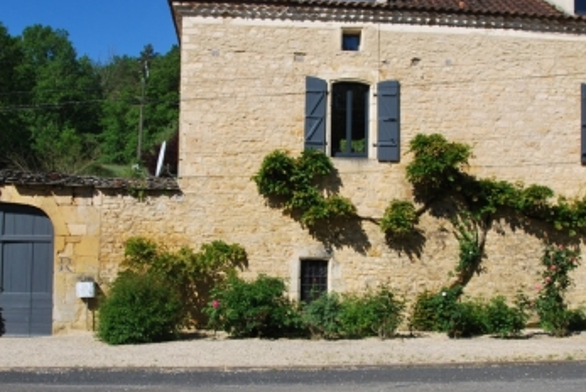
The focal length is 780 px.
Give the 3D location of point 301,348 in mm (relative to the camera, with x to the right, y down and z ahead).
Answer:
(145, 2611, 13313)

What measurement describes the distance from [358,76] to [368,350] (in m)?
5.85

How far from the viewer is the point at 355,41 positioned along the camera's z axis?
16374mm

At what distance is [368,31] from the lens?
53.4 feet

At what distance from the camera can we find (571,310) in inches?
625

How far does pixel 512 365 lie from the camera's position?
1219cm

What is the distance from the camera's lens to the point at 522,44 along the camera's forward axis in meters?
16.7

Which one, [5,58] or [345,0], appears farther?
[5,58]

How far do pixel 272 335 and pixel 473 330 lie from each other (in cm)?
402

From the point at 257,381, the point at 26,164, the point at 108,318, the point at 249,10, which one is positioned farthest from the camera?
the point at 26,164

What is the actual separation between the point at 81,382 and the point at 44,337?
14.8 ft

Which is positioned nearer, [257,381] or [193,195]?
[257,381]

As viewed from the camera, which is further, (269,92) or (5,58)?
(5,58)

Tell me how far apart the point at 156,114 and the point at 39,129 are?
735 centimetres

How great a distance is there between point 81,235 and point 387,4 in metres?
7.68

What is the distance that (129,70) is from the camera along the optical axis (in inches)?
2418

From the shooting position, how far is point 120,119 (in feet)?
162

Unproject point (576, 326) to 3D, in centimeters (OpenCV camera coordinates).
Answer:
(582, 269, 1595)

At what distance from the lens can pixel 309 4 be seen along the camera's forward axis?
16.0 metres

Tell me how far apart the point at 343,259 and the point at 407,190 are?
1.96 m

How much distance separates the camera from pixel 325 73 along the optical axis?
52.8 ft

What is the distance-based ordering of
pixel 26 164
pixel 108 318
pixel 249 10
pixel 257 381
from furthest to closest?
pixel 26 164, pixel 249 10, pixel 108 318, pixel 257 381

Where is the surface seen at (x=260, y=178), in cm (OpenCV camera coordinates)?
(-63, -35, 1539)
